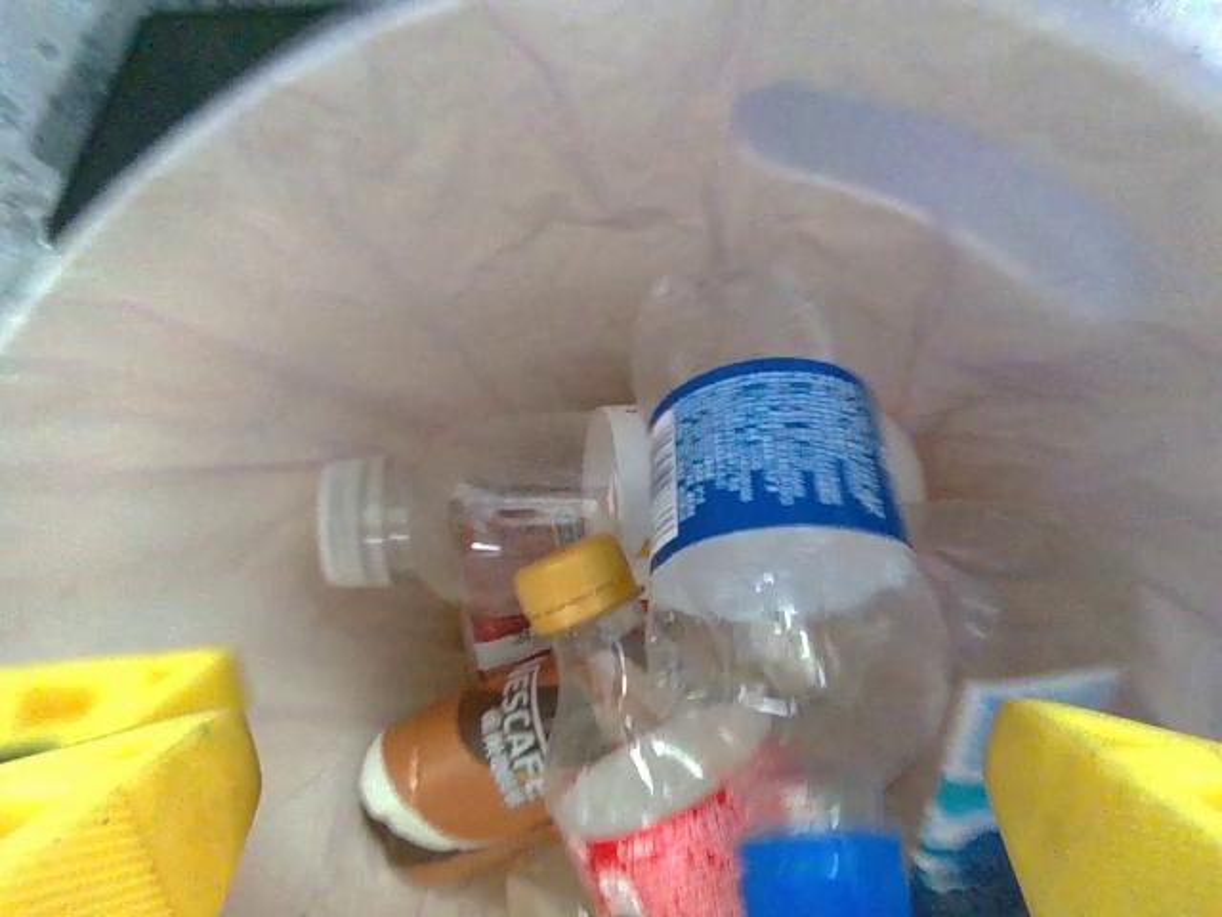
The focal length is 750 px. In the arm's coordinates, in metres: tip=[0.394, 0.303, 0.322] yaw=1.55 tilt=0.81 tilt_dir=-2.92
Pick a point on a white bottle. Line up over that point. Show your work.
White bottle: at (646, 765)
Where the gripper would land: (709, 733)
Offset right in the picture ≈ -0.015 m
Offset up in the picture ≈ -0.006 m
Picture right, in the arm's axes = (cos(yaw), sin(yaw)) = (cos(1.55), sin(1.55)) = (0.021, 1.000)
Picture up, in the arm's axes = (-sin(yaw), cos(yaw)) = (-1.000, 0.021)
Move = offset right × picture right + offset up × picture up = -0.015 × (0.021, 1.000) + (-0.006) × (-1.000, 0.021) = (0.006, -0.015) m
Goal = tip + move = (0.394, 0.303) + (0.006, -0.015) = (0.400, 0.288) m
Distance to move = √(0.006² + (-0.015)²) = 0.016 m
Lined up before the move (within 0.02 m)? 0.016 < 0.02, so yes
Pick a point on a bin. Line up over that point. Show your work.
Bin: at (990, 310)
Where the gripper would land: (709, 733)
Offset right in the picture ≈ 0.075 m
Offset up in the picture ≈ 0.098 m
Picture right, in the arm's axes = (cos(yaw), sin(yaw)) = (cos(1.55), sin(1.55)) = (0.021, 1.000)
Picture up, in the arm's axes = (-sin(yaw), cos(yaw)) = (-1.000, 0.021)
Move = offset right × picture right + offset up × picture up = 0.075 × (0.021, 1.000) + 0.098 × (-1.000, 0.021) = (-0.096, 0.077) m
Goal = tip + move = (0.394, 0.303) + (-0.096, 0.077) = (0.298, 0.380) m
Distance to move = √((-0.096)² + 0.077²) = 0.123 m
Lined up before the move (within 0.02 m)? 0.123 ≥ 0.02, so no
